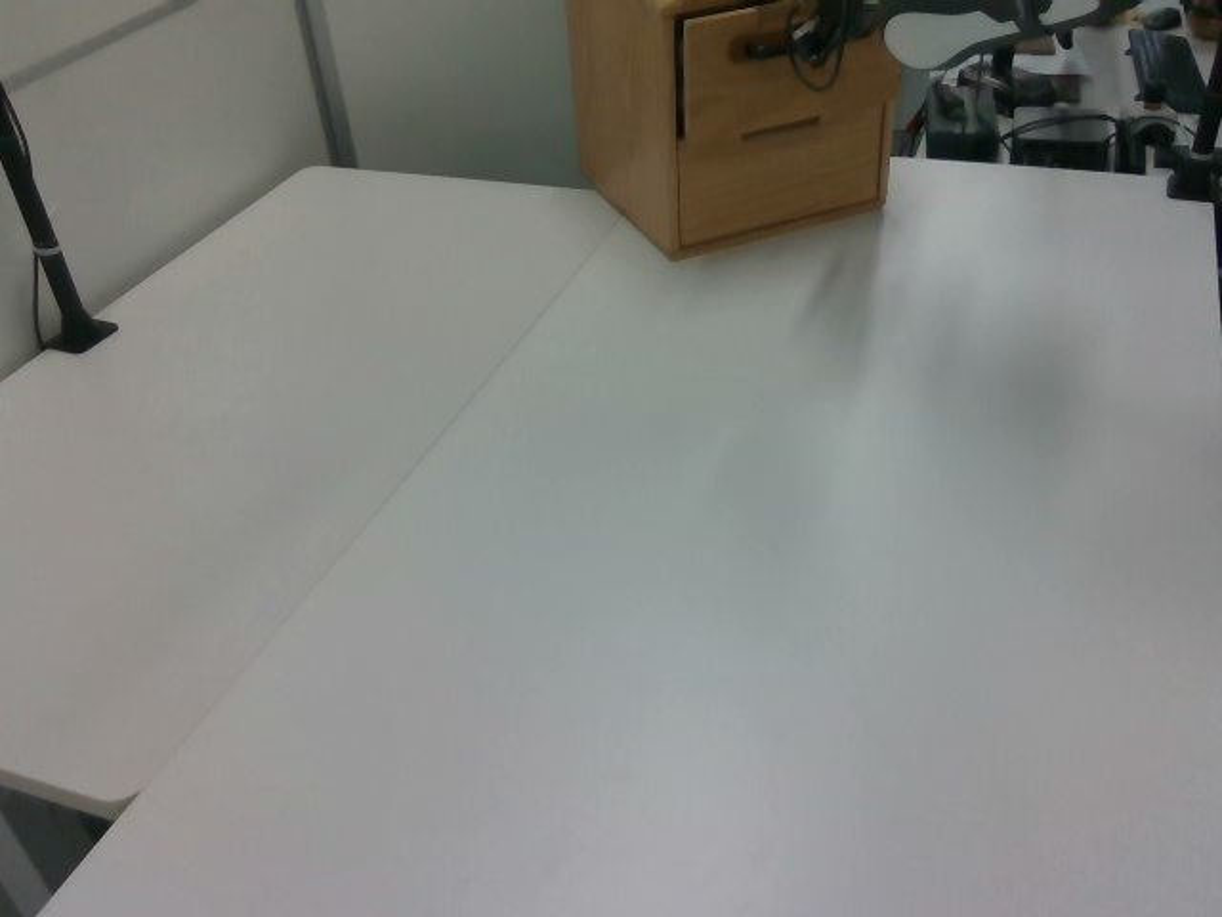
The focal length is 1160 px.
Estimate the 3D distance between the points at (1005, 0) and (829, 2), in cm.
27.9
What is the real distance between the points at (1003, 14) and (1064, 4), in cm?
5.5
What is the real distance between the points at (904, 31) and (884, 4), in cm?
3.8
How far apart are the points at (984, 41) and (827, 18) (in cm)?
25.9
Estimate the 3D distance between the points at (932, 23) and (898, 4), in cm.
4.1
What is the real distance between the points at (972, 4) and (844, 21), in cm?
24.8
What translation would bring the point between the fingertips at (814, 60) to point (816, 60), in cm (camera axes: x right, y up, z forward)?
-0.2, -0.7, -2.2
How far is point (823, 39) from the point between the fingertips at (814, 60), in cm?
7.0
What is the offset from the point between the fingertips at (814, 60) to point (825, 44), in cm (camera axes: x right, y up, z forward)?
0.1, -0.6, -7.1
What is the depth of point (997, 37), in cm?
108.0
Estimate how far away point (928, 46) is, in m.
1.115
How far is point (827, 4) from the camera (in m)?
1.288
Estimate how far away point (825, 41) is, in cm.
136.2
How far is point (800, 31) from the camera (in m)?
1.331
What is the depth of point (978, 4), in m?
1.062
